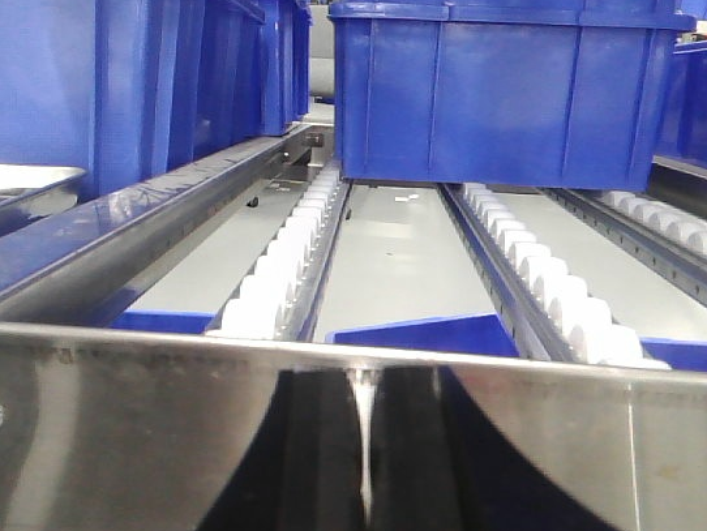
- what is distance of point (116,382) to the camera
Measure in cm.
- roughly 18.4 centimetres
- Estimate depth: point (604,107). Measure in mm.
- roughly 646 millimetres
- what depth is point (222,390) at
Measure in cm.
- roughly 18.7 centimetres
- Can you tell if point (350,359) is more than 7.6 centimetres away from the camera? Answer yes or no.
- yes
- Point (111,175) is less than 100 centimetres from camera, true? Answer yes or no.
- yes
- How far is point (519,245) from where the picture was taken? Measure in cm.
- roughly 44.9 centimetres
